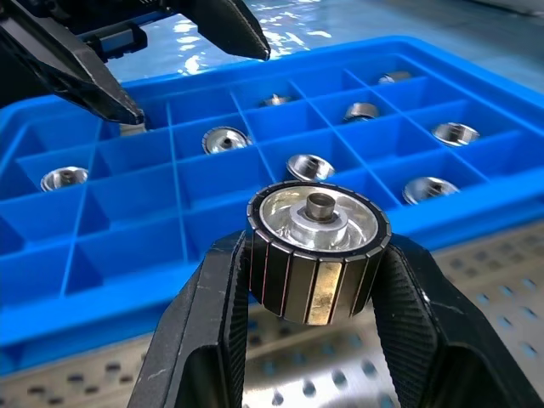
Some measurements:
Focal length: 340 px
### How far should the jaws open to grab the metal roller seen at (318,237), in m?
0.032 m

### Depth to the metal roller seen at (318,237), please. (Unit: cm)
8.0 cm

